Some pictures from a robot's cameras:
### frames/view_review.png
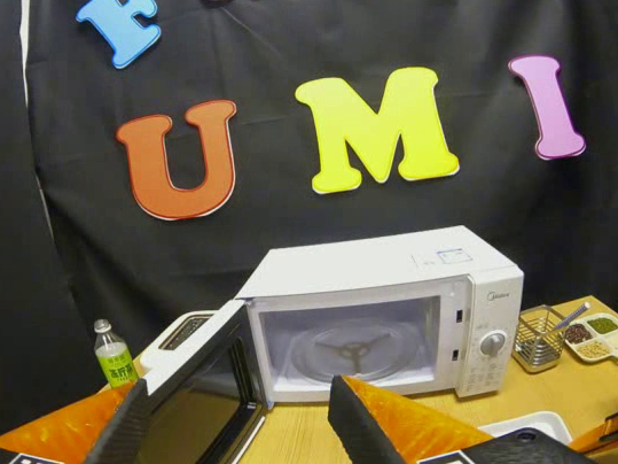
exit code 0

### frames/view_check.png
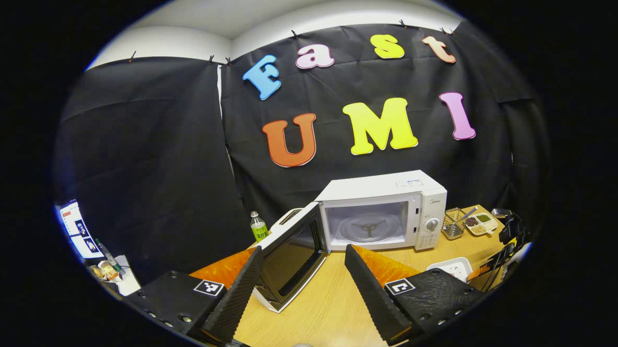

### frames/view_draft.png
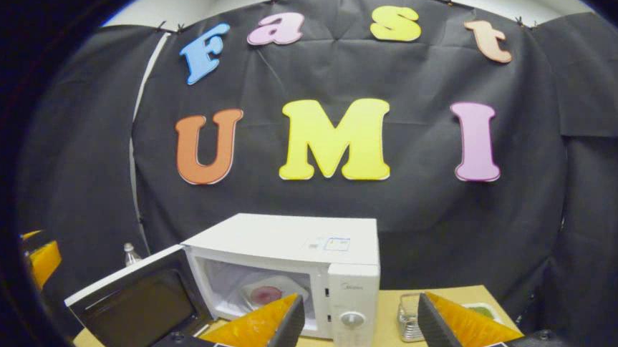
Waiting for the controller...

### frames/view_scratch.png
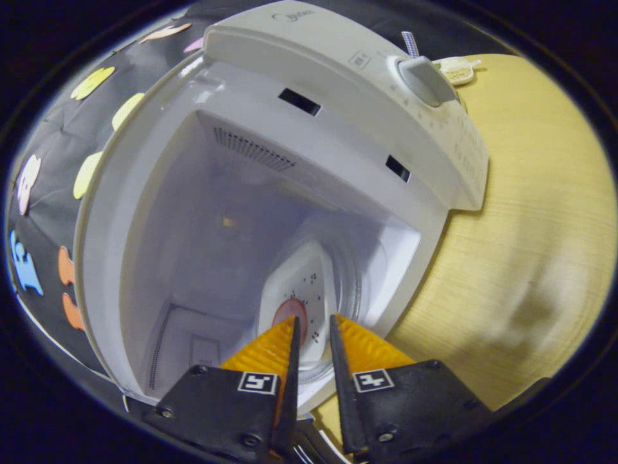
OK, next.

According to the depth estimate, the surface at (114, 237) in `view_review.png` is 79.3 centimeters from the camera.
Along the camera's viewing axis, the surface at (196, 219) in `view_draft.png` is 90.2 centimeters out.
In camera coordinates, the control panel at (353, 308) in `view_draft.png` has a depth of 31.0 centimeters.
